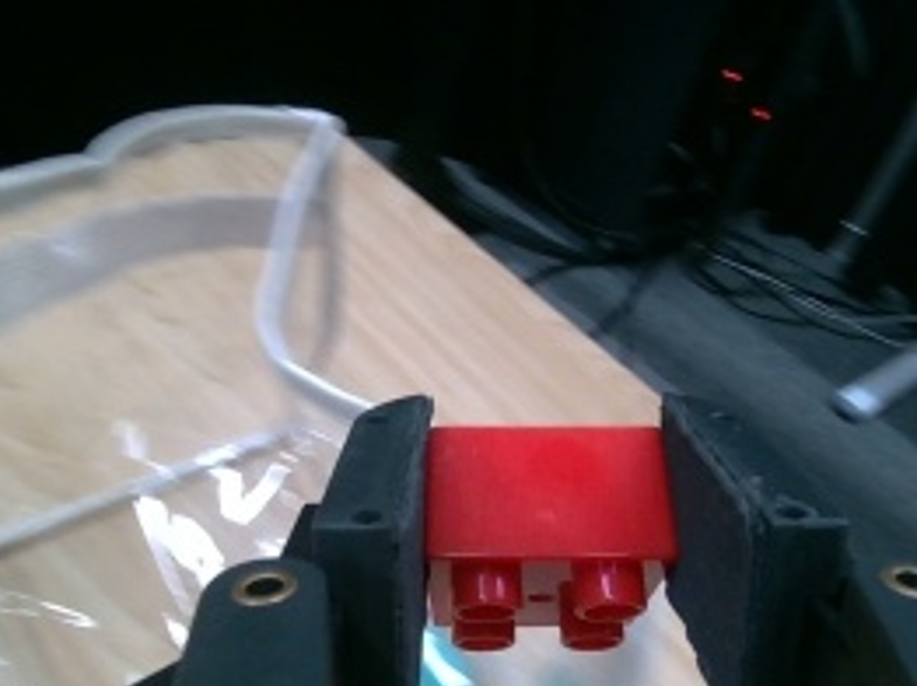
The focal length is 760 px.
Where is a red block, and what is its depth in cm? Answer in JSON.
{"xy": [551, 547], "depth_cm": 8.9}
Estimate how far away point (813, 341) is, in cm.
177.2
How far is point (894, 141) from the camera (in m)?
1.882
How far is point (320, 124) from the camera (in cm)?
27.4
